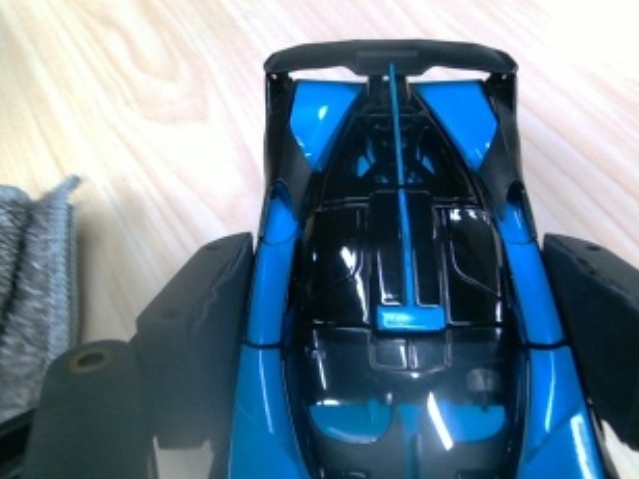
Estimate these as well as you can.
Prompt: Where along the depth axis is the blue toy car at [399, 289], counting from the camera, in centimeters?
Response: Around 7.8 centimeters

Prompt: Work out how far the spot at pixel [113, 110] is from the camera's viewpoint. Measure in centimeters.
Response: Around 20.8 centimeters

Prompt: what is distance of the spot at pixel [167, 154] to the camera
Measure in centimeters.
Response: Around 19.4 centimeters

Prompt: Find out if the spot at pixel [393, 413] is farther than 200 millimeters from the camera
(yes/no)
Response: No

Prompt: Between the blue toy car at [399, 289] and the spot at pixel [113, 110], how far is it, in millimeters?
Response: Around 180 millimeters

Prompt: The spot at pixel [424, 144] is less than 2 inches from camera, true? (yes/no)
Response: No

